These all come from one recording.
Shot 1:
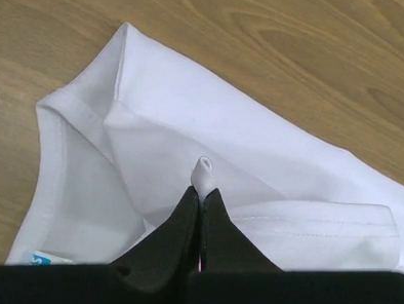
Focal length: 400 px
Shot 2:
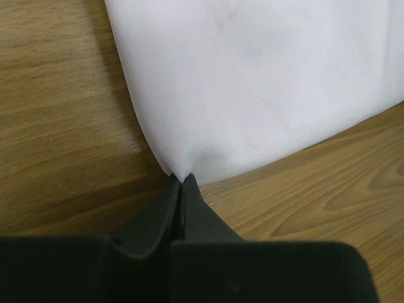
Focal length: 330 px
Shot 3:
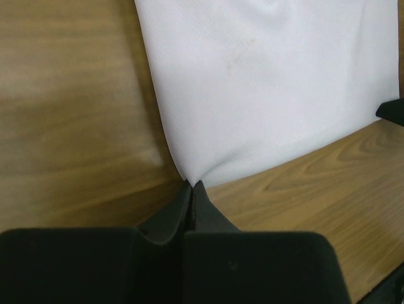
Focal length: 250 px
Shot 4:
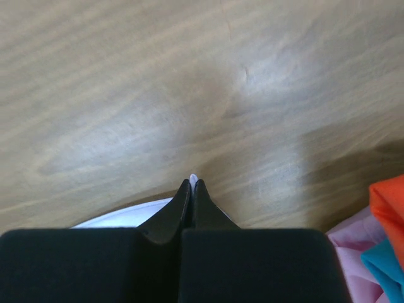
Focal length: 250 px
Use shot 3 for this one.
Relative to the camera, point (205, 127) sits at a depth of 0.14 meters.
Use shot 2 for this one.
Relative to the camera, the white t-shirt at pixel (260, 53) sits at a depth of 0.15 meters.
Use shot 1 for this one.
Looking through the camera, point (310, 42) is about 0.29 meters away.
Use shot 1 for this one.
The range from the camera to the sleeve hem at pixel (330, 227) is 0.23 meters.
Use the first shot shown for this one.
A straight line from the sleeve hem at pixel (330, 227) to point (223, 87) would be 0.11 meters long.
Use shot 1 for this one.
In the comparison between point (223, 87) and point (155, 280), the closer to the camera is point (155, 280).
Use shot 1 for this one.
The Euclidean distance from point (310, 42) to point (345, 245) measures 0.14 meters.
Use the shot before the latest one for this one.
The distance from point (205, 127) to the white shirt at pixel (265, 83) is 0.05 meters.
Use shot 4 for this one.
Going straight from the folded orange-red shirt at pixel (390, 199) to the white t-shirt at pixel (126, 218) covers 0.15 meters.
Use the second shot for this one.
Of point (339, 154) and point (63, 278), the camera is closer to point (63, 278).
